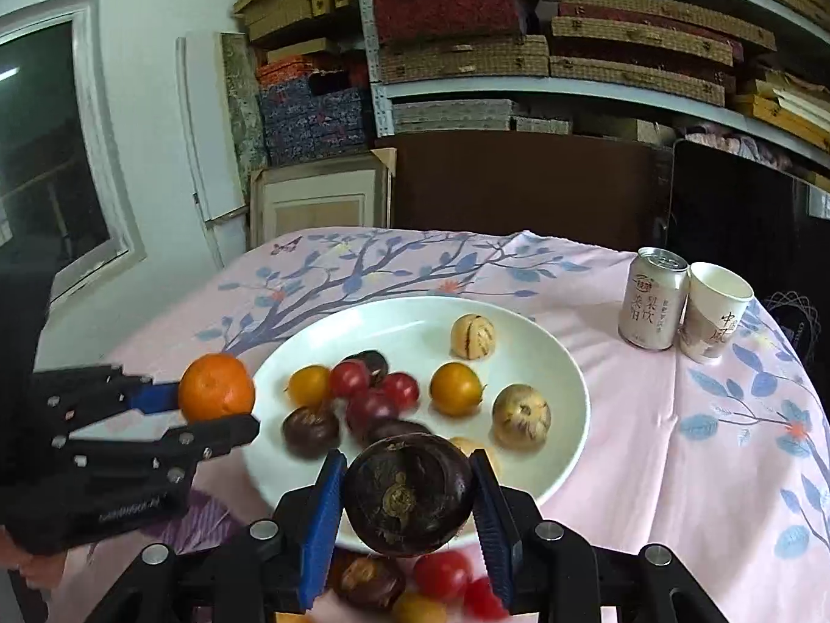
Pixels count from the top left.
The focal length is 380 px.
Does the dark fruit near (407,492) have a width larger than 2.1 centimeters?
Yes.
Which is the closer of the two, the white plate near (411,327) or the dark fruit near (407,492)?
dark fruit
